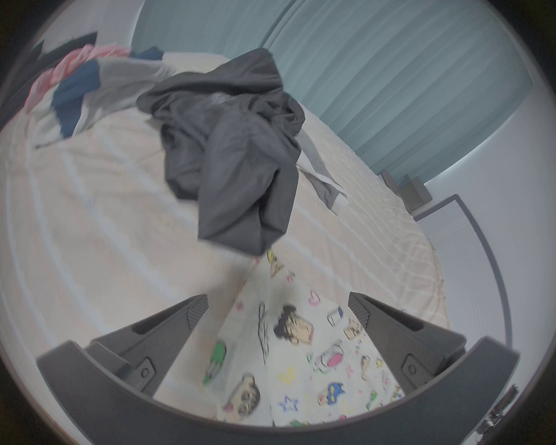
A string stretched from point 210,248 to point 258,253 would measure 0.059 metres.
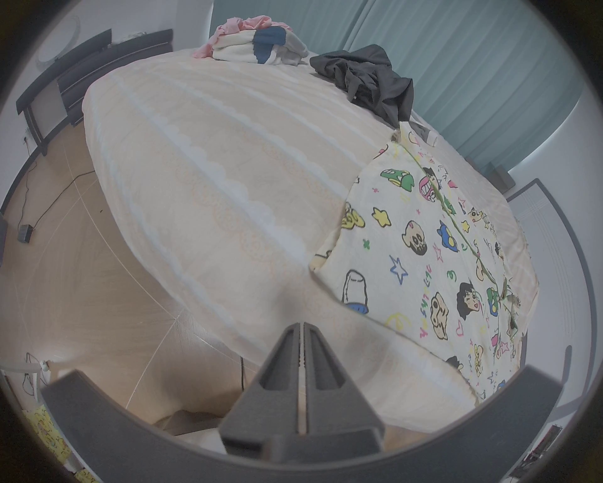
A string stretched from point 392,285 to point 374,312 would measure 0.031 metres.
